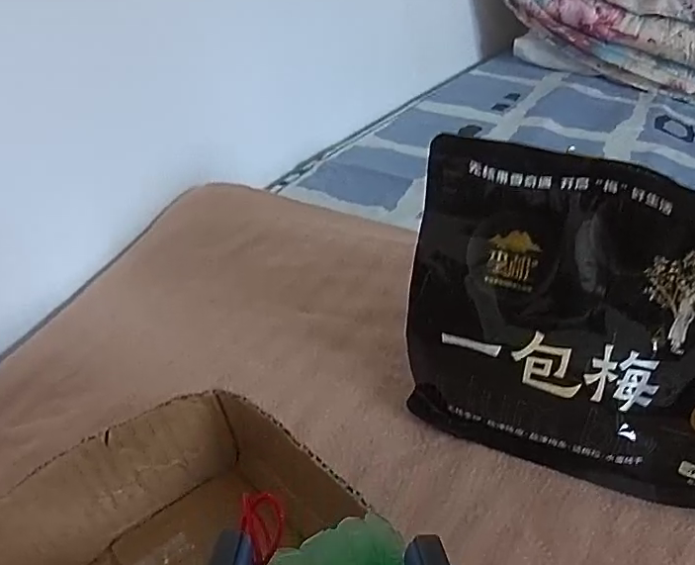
the spot at pixel (184, 264) farther than the green jade pendant at (338, 557) by ... 14 inches
the spot at pixel (668, 514) range from camera ... 11 inches
the spot at pixel (34, 305) depth (from camera) ... 17 inches
the spot at pixel (10, 134) depth estimate ... 15 inches
